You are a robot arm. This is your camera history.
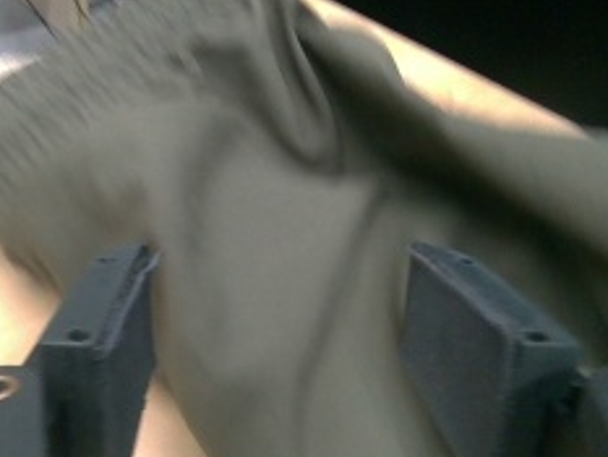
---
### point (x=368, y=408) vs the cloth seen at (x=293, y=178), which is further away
The cloth seen at (x=293, y=178).

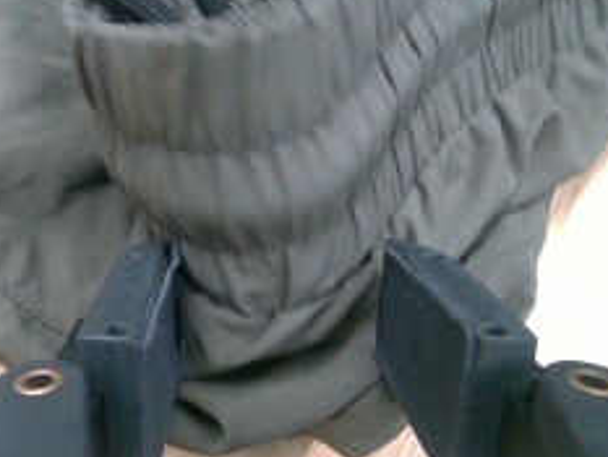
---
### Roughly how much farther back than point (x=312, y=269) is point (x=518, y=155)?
About 6.9 cm.

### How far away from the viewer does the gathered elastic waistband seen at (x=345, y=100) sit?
About 11.5 cm.

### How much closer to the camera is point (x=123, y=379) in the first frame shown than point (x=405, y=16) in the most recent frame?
5.3 cm.

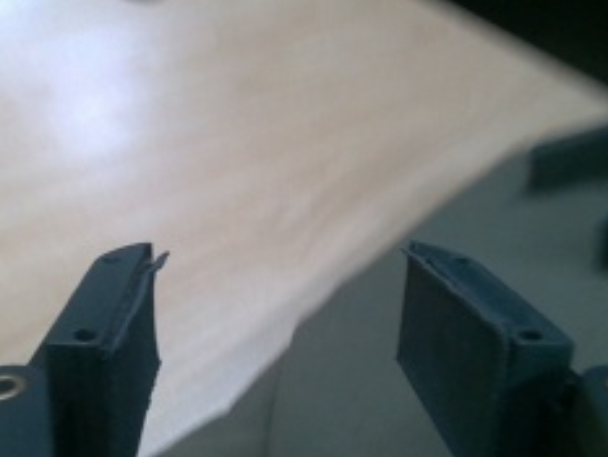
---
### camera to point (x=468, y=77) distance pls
About 48.4 cm.

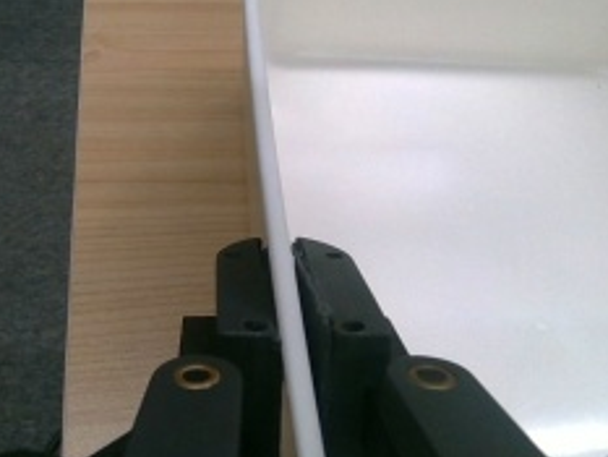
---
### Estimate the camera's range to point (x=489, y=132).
About 24.8 cm.

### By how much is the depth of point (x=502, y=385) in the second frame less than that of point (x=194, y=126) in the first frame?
12.5 cm.

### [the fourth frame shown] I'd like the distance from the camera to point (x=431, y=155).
About 23.5 cm.

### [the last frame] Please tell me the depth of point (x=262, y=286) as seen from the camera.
About 9.0 cm.

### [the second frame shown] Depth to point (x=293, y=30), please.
About 8.4 cm.

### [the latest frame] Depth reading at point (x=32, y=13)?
About 118.5 cm.

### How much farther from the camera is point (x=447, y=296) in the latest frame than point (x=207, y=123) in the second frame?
10.3 cm.

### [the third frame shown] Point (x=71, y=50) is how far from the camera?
About 36.7 cm.

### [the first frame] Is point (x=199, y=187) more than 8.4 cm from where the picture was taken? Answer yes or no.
Yes.

